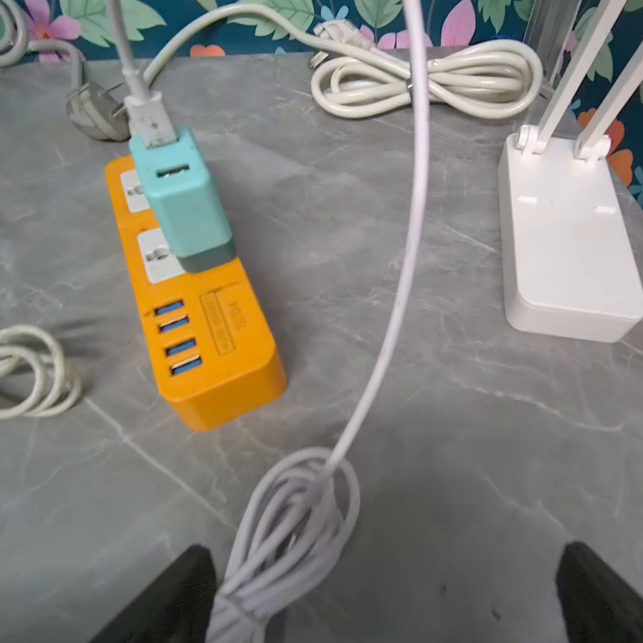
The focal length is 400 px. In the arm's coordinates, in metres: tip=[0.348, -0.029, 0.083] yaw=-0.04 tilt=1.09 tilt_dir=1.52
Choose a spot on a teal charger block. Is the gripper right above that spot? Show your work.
Teal charger block: at (173, 170)
Where the gripper would land: (371, 597)
Gap right in the image ≈ -0.083 m
Gap up in the image ≈ 0.128 m
Image right, in the arm's axes = (cos(yaw), sin(yaw)) = (cos(-0.04), sin(-0.04)) = (0.999, -0.040)
Image up, in the arm's axes = (-sin(yaw), cos(yaw)) = (0.040, 0.999)
Move = gap right × image right + gap up × image up = -0.083 × (0.999, -0.040) + 0.128 × (0.040, 0.999) = (-0.078, 0.131) m
Target = tip + move = (0.348, -0.029) + (-0.078, 0.131) = (0.270, 0.102) m
Length of the move = √((-0.078)² + 0.131²) = 0.152 m
Lined up (within 0.02 m)? 0.152 ≥ 0.02, so no
